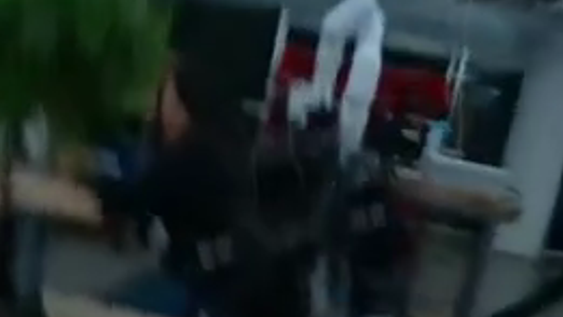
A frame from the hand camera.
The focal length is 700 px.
**Question:** Looking at this photo, what's the depth of the surface at (145, 87)?
**Answer:** About 622 millimetres from the camera.

**Question:** If I drew a straight line from the surface at (443, 14) to the surface at (208, 139), how long would it be?
**Answer:** Close to 3178 millimetres.

**Question:** Which of these is closer to the viewer: the surface at (48, 100) or the surface at (259, 5)?
**Answer:** The surface at (48, 100) is in front.

**Question:** What's the range from the camera to the surface at (443, 14)?
**Answer:** 4928 millimetres from the camera.

**Question:** Please determine whether the surface at (11, 74) is closer to the camera than the surface at (208, 139). True or false?
**Answer:** true

**Question:** Could you work out the distance between the surface at (145, 87) and the surface at (11, 74)?
**Answer:** My estimate is 128 millimetres.

**Question:** What is the depth value of the surface at (113, 50)?
**Answer:** Looks like 553 millimetres.

